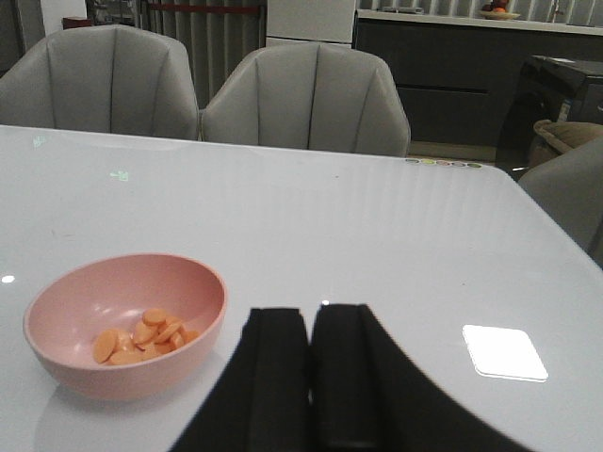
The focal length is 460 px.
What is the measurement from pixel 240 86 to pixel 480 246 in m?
0.718

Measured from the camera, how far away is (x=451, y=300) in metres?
0.466

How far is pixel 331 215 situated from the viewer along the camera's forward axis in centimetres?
62.9

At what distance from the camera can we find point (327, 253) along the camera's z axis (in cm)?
53.5

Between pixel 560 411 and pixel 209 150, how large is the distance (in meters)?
0.665

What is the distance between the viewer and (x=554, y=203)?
740 mm

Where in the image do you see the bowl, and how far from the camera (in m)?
(127, 325), 0.384 m

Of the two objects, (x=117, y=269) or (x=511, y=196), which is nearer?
(x=117, y=269)

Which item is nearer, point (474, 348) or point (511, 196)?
point (474, 348)

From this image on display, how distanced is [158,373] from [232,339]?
0.099 m

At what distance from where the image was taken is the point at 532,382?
37.2 centimetres

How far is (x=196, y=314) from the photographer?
39.0 centimetres

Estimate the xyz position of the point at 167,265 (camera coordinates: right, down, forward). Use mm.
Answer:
(-113, 43, 398)

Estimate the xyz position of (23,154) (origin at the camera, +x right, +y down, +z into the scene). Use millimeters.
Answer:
(-450, -99, 764)

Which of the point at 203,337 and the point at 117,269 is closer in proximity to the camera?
the point at 203,337

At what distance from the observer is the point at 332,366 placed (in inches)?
3.80

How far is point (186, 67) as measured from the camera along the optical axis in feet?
3.661

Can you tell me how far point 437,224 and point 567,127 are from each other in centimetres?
112.9
